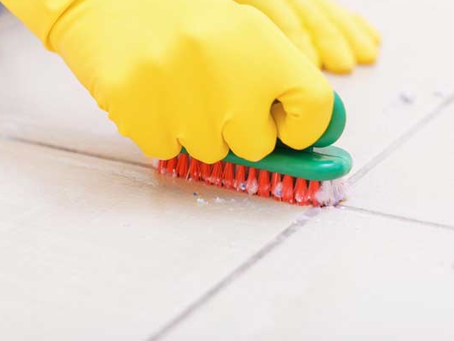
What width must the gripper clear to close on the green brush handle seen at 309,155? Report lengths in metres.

0.053 m

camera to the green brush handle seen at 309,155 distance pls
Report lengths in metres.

0.728 m

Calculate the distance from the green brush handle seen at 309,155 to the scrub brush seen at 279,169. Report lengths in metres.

0.020 m

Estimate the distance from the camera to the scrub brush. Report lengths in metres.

0.730 m

